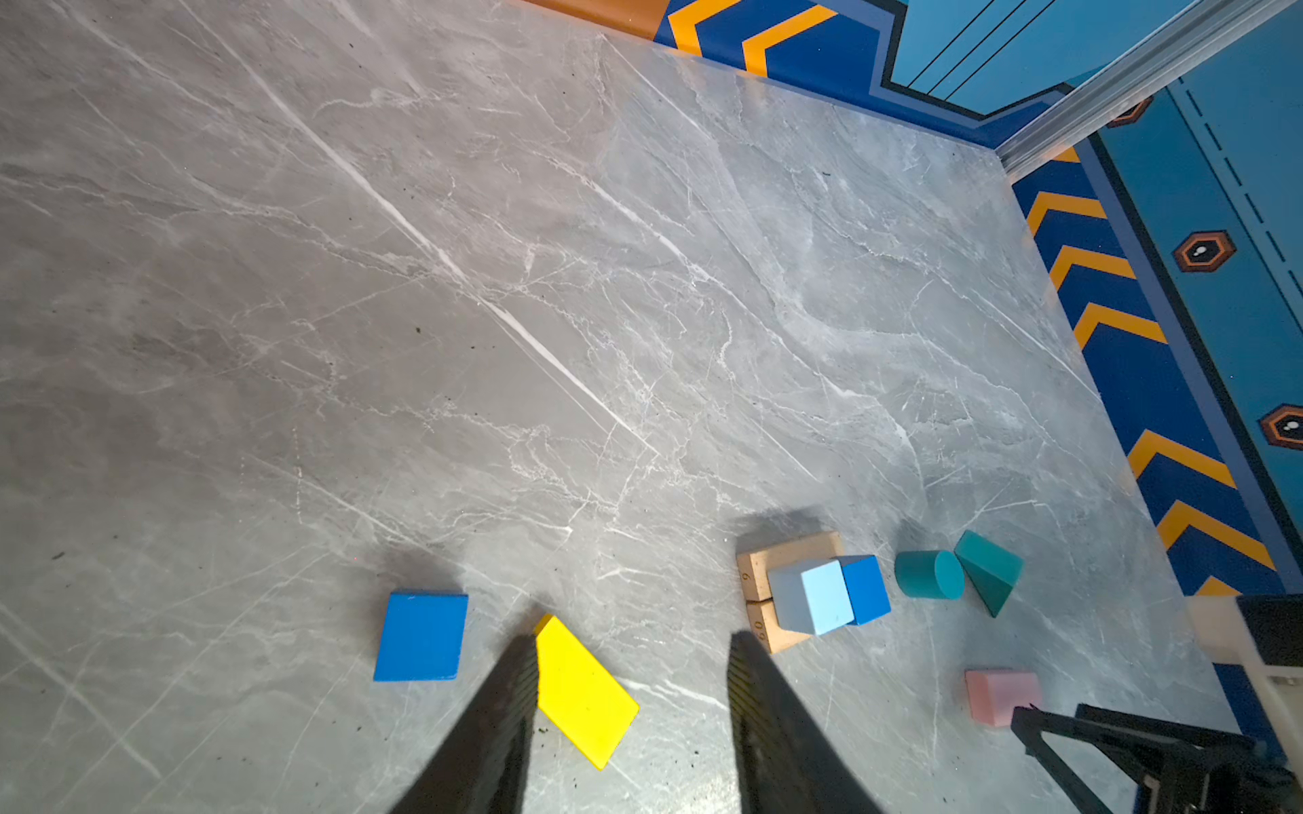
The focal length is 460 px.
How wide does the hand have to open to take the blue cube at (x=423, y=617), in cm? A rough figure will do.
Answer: 3 cm
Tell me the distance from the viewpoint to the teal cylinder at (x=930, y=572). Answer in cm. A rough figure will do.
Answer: 31 cm
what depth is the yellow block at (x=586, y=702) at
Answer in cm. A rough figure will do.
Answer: 21 cm
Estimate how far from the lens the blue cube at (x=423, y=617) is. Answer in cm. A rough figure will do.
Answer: 18 cm
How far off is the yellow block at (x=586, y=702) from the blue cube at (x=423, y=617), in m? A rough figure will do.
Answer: 0.08 m
